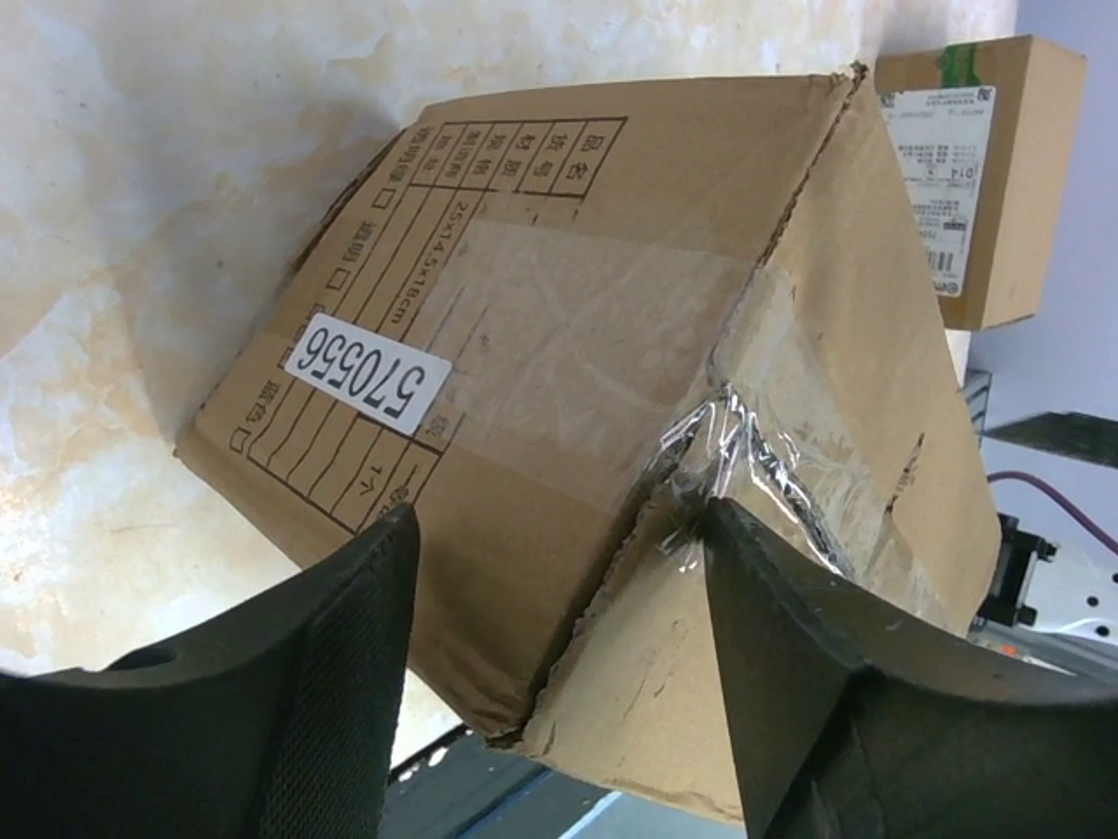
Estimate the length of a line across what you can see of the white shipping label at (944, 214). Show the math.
Actual size ≈ 13.3 cm
Edges: (937, 89), (949, 296)
Apparent size = sqrt((949 - 937)^2 + (296 - 89)^2) = 207 px
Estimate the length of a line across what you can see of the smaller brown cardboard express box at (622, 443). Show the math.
Actual size ≈ 14.6 cm
Edges: (416, 669), (891, 149)
Apparent size = sqrt((891 - 416)^2 + (669 - 149)^2) = 704 px
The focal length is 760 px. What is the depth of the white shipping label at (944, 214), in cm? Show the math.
Depth = focal length * actual size / apparent size = 760 * 13.3 / 207 = 48.8 cm
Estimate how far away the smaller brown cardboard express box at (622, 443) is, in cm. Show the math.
Depth = focal length * actual size / apparent size = 760 * 14.6 / 704 = 15.8 cm
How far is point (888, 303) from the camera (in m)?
0.182
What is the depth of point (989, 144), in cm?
46.6
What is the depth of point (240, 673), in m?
0.067
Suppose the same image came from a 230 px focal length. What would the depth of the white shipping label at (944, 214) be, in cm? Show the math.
Depth = focal length * actual size / apparent size = 230 * 13.3 / 207 = 14.8 cm
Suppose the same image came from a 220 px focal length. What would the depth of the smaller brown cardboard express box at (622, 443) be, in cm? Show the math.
Depth = focal length * actual size / apparent size = 220 * 14.6 / 704 = 4.6 cm
